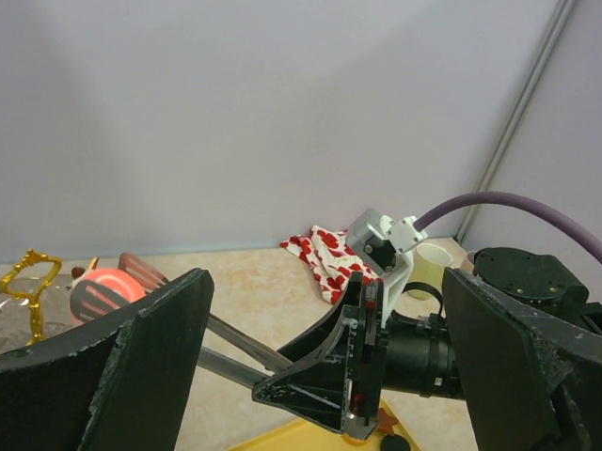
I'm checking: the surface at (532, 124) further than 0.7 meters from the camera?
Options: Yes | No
Yes
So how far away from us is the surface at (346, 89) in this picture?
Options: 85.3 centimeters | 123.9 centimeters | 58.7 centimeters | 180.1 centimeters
85.3 centimeters
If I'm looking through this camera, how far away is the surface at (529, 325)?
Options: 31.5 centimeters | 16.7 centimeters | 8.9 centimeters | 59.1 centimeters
8.9 centimeters
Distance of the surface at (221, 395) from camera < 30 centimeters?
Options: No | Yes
No
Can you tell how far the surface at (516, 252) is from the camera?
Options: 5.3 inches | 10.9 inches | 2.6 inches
10.9 inches
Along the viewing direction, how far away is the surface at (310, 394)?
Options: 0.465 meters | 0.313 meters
0.313 meters
